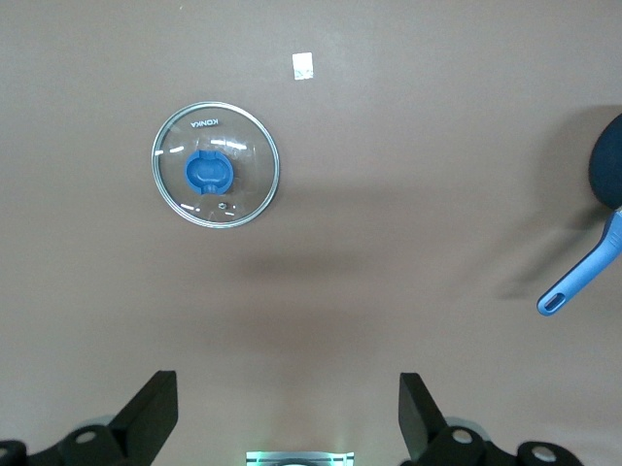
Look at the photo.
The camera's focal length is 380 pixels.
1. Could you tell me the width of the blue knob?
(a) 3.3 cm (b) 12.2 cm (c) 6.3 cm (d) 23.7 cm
c
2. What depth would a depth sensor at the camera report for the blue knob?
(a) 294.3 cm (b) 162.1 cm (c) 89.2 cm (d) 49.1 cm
d
